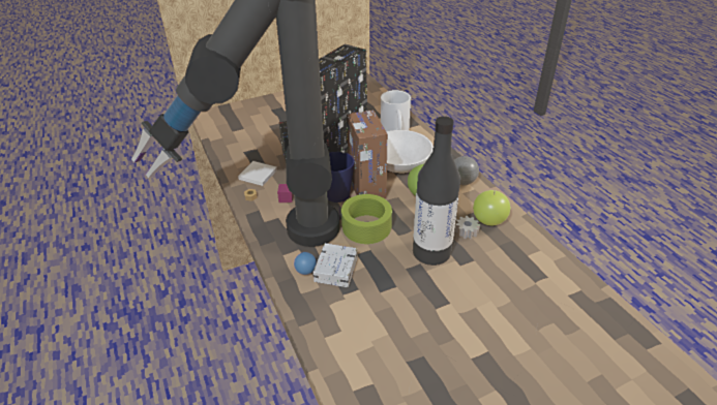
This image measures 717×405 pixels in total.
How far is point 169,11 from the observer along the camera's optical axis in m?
1.35

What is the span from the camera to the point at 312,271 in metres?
1.02

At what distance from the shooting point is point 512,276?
1025 millimetres

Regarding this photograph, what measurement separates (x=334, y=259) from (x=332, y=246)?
37 mm

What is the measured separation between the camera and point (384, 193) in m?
1.20

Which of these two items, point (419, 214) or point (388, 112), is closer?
point (419, 214)

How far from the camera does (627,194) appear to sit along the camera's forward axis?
88.63 inches

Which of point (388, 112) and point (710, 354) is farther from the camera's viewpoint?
point (710, 354)

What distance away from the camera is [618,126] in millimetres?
2665

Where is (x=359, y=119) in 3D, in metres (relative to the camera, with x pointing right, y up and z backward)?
(0.002, 0.178, -1.147)

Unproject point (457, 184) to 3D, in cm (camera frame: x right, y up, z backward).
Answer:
(17.3, 3.2, -94.2)

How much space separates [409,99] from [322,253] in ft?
1.71

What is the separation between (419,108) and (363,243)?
1.85 meters

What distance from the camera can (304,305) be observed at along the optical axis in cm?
97.5

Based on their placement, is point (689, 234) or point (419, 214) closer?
point (419, 214)

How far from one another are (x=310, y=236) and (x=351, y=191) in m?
0.20

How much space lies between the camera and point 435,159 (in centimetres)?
92.1

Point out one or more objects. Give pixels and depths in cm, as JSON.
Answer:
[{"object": "ball", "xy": [467, 169], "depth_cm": 119.9}, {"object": "cup", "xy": [341, 178], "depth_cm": 115.0}, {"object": "bowl", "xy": [407, 150], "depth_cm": 134.2}, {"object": "gear", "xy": [467, 227], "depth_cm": 110.1}]
